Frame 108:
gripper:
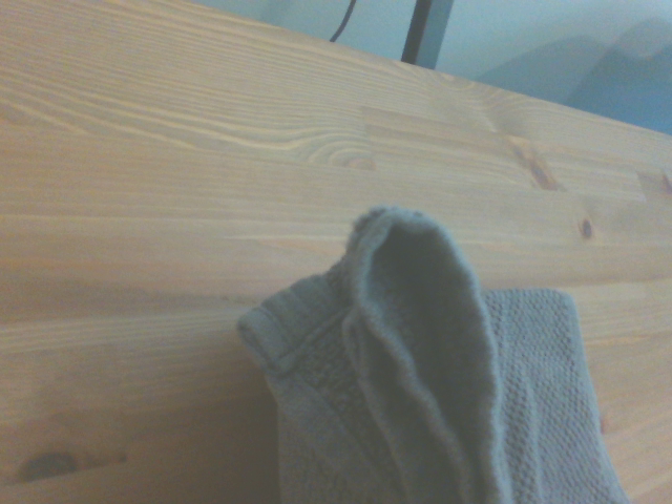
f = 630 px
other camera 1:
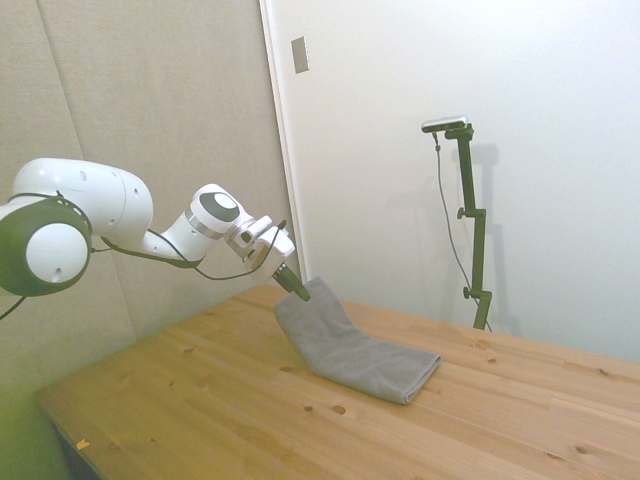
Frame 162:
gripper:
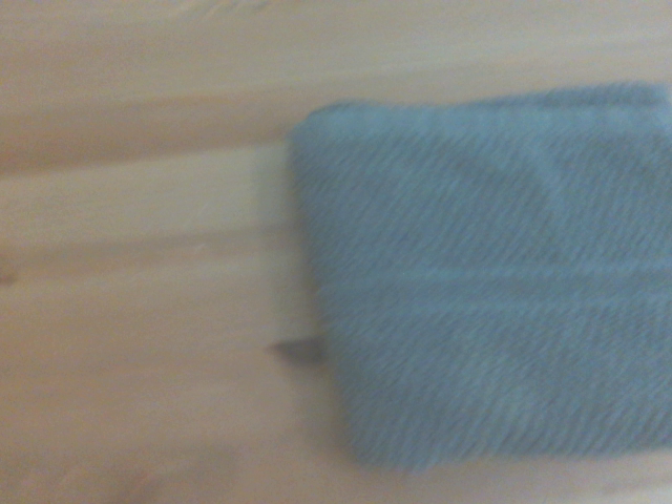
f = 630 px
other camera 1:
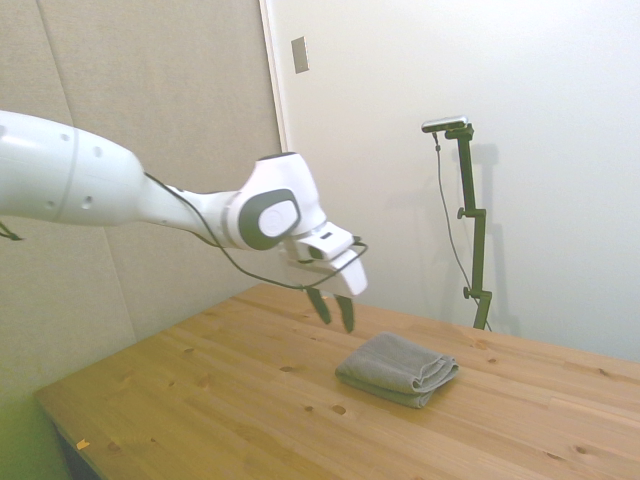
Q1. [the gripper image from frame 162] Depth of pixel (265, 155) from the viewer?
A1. about 313 millimeters

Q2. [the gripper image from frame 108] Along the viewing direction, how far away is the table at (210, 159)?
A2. about 315 millimeters

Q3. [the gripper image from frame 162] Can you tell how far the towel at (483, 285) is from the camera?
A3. about 289 millimeters

